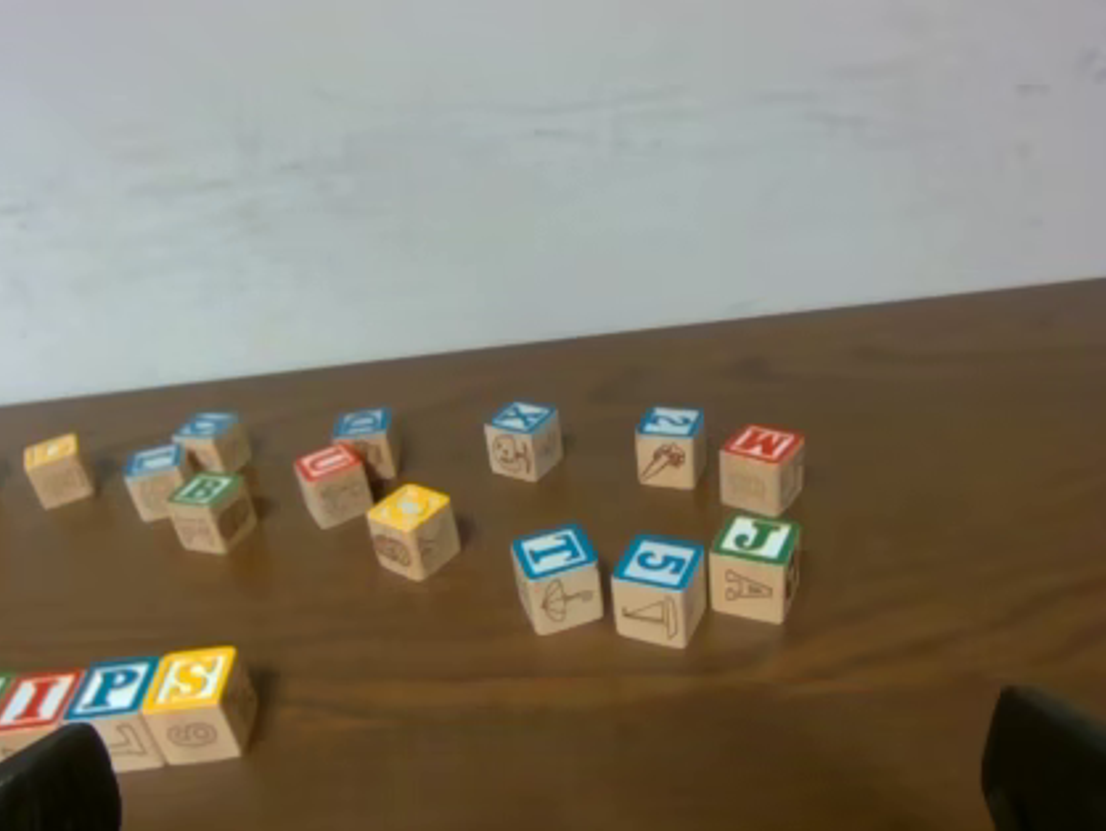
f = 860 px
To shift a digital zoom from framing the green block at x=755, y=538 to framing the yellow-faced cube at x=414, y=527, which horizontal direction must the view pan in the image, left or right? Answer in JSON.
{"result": "left"}
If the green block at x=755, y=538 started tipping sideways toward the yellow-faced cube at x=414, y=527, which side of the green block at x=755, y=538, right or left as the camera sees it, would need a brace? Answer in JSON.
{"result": "left"}
